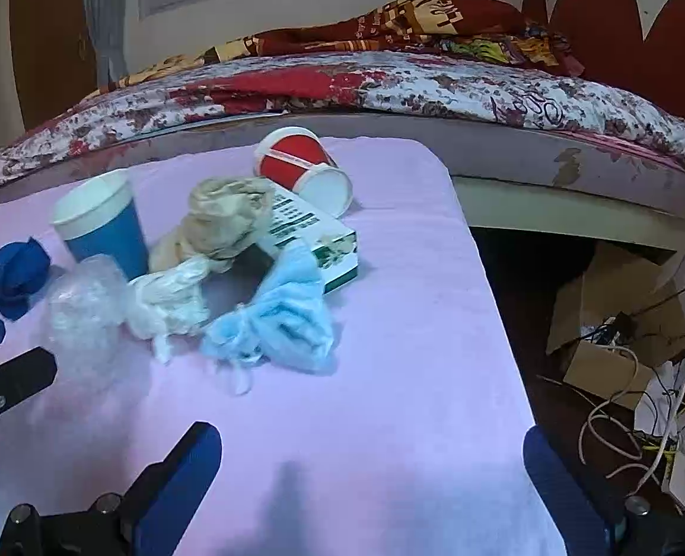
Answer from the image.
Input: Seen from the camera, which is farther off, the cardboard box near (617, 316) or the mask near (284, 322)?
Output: cardboard box
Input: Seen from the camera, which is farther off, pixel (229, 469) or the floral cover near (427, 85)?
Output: floral cover near (427, 85)
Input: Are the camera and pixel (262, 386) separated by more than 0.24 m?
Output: No.
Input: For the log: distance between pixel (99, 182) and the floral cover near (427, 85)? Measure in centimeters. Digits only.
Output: 46.8
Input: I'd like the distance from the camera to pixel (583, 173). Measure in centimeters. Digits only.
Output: 52.8
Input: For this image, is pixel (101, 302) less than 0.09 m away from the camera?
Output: No.
